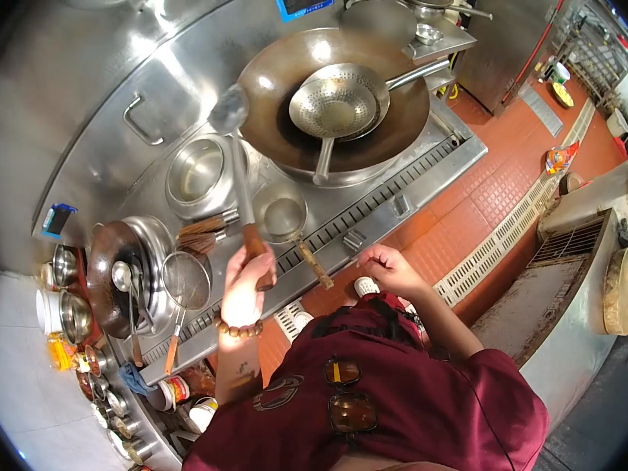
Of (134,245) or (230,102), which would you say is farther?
(134,245)

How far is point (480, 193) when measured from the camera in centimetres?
138.7

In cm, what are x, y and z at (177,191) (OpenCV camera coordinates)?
(-55.7, -17.8, 85.7)

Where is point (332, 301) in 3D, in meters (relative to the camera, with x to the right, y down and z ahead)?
(0.111, 0.403, 1.438)

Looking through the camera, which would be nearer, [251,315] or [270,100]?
[251,315]

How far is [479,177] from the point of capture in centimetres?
141.8

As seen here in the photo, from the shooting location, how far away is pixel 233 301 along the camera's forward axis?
0.309m

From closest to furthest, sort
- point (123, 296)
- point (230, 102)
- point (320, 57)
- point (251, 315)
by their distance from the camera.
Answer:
point (251, 315) < point (230, 102) < point (320, 57) < point (123, 296)

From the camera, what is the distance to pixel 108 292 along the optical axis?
0.795m

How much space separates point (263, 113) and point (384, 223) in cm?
49.9

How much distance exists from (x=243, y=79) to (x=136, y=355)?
94.8 centimetres

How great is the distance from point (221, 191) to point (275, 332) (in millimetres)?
1033

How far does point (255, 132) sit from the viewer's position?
0.620 meters

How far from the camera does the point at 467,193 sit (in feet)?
4.616

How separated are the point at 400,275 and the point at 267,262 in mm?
232

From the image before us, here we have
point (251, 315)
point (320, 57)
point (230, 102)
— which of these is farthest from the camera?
point (320, 57)

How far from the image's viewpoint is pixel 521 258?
127.8 centimetres

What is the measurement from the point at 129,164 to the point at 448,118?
4.613 ft

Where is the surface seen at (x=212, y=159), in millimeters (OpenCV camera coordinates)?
(-413, -306, 887)

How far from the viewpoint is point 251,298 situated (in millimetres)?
315

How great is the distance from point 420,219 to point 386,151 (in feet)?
3.133

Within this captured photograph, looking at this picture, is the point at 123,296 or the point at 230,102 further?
the point at 123,296

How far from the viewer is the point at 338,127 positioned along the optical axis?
0.737m
